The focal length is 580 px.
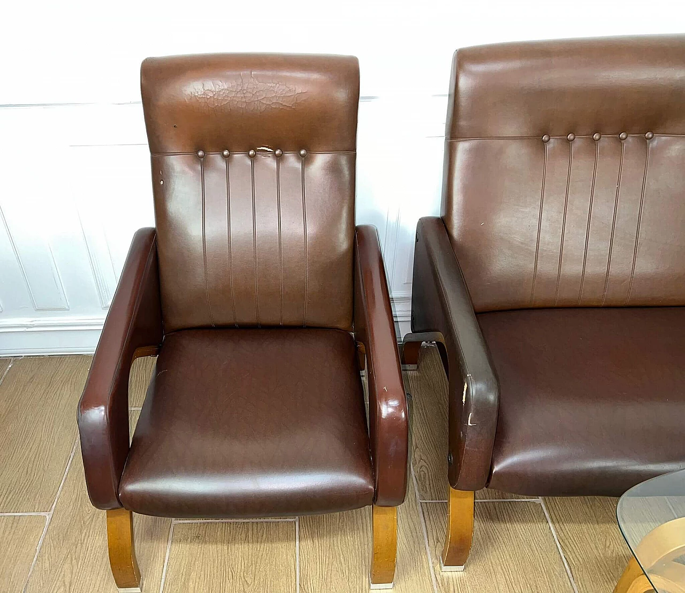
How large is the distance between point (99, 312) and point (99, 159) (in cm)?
52

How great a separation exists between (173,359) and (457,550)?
29.8 inches

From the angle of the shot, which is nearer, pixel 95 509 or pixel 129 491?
pixel 129 491

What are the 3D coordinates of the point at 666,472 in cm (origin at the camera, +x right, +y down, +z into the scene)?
(62, 33, 111)

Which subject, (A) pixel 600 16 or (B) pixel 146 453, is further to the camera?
(A) pixel 600 16

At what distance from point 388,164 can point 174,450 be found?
0.92 metres

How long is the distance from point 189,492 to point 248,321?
1.53 feet

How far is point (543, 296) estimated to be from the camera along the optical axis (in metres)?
1.44

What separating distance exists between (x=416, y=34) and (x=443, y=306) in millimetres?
720

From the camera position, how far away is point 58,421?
168cm

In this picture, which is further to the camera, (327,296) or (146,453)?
(327,296)

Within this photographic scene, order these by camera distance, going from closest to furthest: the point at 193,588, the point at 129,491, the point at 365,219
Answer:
1. the point at 129,491
2. the point at 193,588
3. the point at 365,219

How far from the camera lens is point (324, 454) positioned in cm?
111

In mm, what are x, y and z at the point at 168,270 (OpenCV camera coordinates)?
(-407, -62, 1361)

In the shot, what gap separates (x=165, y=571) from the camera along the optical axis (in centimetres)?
132

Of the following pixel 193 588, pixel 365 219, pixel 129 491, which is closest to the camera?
pixel 129 491

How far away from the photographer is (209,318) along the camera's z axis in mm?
1410

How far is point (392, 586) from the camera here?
1299 mm

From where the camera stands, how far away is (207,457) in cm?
110

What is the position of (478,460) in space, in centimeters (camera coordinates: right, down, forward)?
(26, 31, 109)

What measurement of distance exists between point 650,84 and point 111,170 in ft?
4.34

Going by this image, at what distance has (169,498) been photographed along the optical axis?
1.07 m

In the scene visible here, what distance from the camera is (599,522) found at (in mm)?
1427
